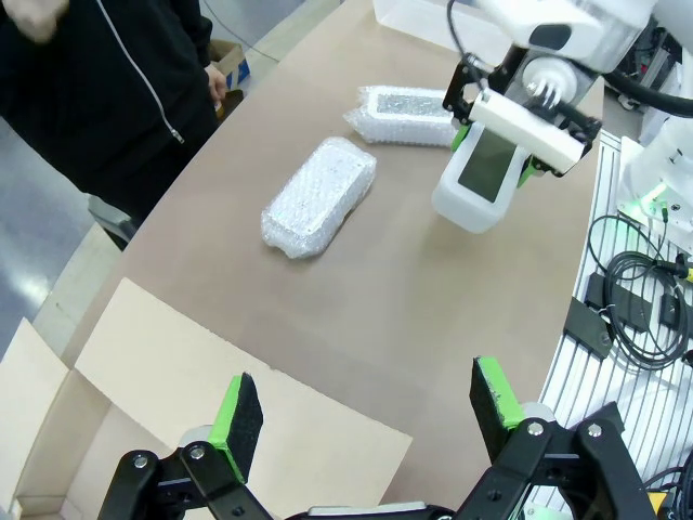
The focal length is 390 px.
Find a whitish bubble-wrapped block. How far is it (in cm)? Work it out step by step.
Position in the image: (319, 198)
Edge pixels: (290, 178), (345, 219)
Size in the image = √((345 - 290)² + (219 - 178)²) = 69 px
Real size ≈ 8.8 cm
Distance from the camera = focal length · real size / size in the image = 390 · 8.8 / 69 = 49.7 cm
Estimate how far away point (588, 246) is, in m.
0.649
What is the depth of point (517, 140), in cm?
22.7
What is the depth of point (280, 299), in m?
0.485
